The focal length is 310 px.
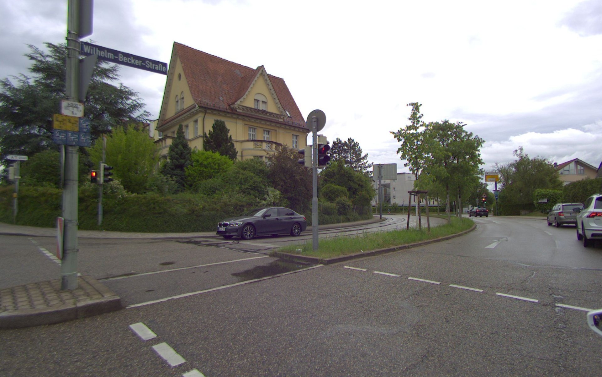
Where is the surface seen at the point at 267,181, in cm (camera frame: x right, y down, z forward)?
(-263, -66, 2260)

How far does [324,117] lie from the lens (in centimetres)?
823

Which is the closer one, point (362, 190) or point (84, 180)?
point (84, 180)

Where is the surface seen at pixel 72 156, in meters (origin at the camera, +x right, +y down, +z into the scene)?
(-3.29, -0.47, 4.40)

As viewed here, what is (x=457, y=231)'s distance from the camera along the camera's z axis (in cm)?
1464

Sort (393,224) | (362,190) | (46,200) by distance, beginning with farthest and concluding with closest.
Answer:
(362,190)
(46,200)
(393,224)

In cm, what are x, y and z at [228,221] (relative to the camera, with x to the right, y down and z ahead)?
(-318, 124, 1313)

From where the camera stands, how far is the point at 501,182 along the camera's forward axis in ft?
159

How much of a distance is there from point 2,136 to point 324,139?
91.3ft

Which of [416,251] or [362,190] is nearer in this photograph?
[416,251]

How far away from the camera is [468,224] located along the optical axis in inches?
760

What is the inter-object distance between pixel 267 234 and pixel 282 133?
24122mm

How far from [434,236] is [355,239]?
4986mm

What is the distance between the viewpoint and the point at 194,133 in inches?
1165

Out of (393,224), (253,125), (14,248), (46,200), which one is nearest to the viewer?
(14,248)

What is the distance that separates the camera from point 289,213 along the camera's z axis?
594 inches

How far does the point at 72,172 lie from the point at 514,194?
56817 mm

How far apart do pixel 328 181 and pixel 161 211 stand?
2293 centimetres

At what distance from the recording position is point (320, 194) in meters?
33.1

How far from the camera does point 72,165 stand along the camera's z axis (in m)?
4.47

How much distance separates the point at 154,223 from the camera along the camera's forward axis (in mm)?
15232

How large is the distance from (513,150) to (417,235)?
4894 centimetres

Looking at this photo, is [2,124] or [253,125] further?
[253,125]
